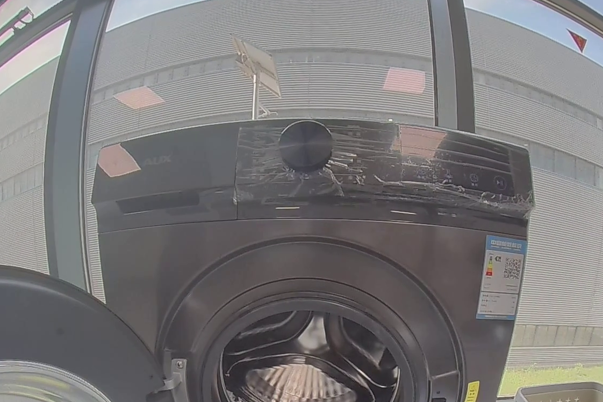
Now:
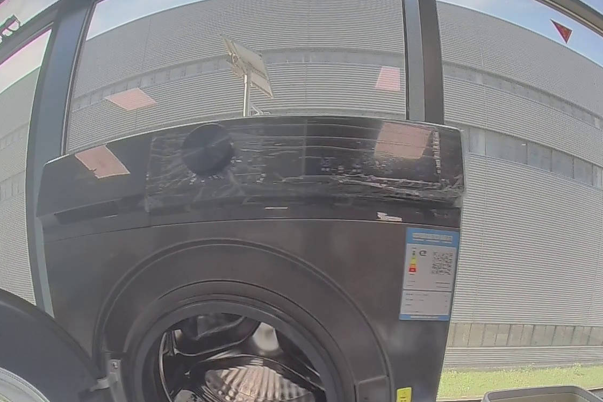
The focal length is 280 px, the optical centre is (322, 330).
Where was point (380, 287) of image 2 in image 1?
[461, 288]
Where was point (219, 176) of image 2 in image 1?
[318, 173]
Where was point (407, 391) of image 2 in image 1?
[476, 385]
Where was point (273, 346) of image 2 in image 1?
[319, 344]
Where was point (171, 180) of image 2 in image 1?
[264, 174]
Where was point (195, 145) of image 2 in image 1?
[293, 141]
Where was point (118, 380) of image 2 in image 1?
[182, 381]
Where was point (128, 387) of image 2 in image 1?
[194, 388]
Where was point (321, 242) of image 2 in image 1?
[413, 244]
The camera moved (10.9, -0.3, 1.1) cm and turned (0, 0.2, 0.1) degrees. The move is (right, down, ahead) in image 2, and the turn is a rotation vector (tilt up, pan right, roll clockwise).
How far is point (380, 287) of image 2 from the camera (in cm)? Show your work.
In image 1: (461, 288)
Lens distortion: too large to triangulate
Depth ≈ 32.8 cm
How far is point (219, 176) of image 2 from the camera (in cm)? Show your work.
In image 1: (318, 173)
Lens distortion: too large to triangulate
Depth ≈ 27.9 cm
